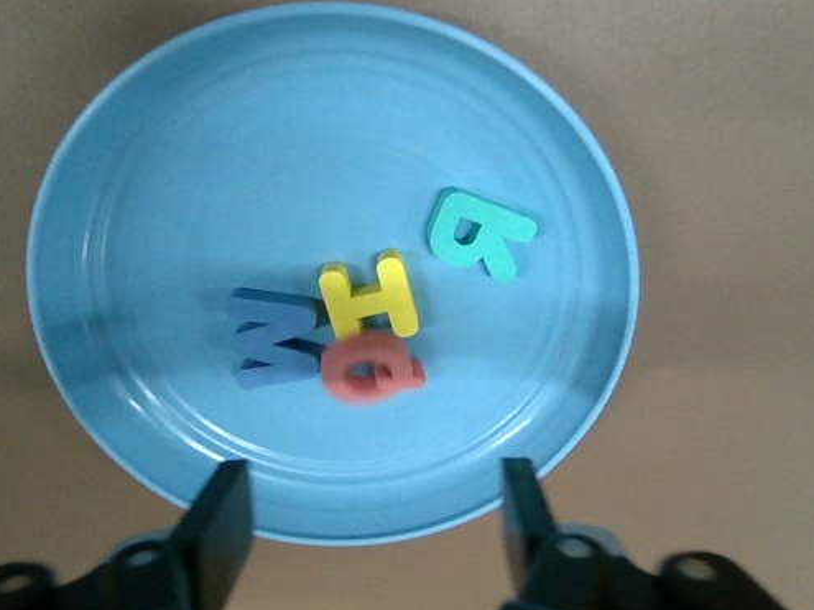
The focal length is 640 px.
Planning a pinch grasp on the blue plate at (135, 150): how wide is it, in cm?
19.4 centimeters.
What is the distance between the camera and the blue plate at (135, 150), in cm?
19.6 centimeters.
